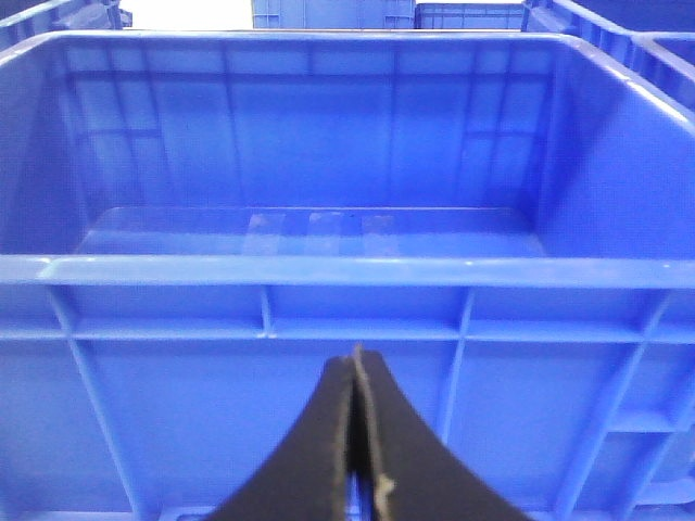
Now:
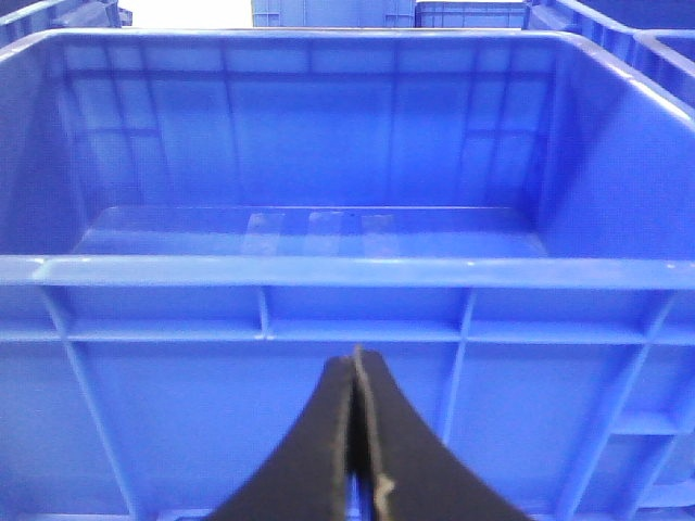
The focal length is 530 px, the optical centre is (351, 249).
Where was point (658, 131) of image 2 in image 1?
[656, 133]
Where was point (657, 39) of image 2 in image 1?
[655, 41]
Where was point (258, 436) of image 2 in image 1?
[260, 434]
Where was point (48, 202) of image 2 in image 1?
[50, 203]
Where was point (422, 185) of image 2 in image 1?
[422, 185]
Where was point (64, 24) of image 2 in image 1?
[66, 26]
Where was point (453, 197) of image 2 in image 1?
[452, 197]
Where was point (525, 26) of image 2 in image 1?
[524, 28]
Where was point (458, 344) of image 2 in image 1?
[457, 343]
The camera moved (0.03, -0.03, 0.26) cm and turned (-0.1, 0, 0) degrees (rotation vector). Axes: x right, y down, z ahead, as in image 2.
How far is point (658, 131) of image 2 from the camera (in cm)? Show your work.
Same point in image 1: (656, 133)
Lens distortion: small
With the camera's turn undone = (656, 133) rotated by (0.1, 0, 0) degrees = (656, 132)
Shift in x = 656 - 658 = -2 px, too small to triangulate
Estimated depth: about 28.2 cm
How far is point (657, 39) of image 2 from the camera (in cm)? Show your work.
Same point in image 1: (655, 41)
Lens distortion: small
With the camera's turn undone = (655, 41) rotated by (0.1, 0, 0) degrees = (655, 40)
Shift in x = 655 - 657 = -2 px, too small to triangulate
Estimated depth: about 39.3 cm
